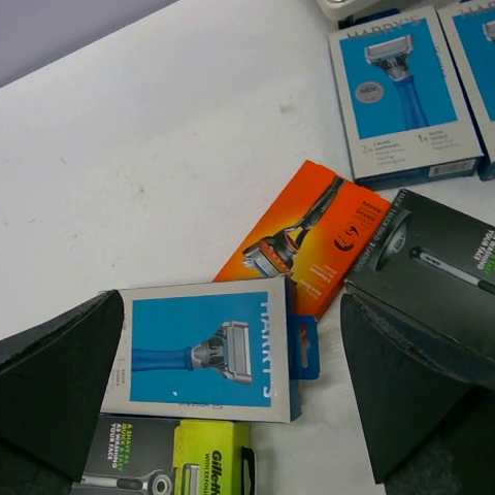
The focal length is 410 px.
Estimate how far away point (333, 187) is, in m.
0.39
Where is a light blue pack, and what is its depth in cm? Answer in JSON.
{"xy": [409, 133], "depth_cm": 37.9}
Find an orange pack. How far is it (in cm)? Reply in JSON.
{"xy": [321, 222], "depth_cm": 38.1}
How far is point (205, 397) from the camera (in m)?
0.33
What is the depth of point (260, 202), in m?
0.43
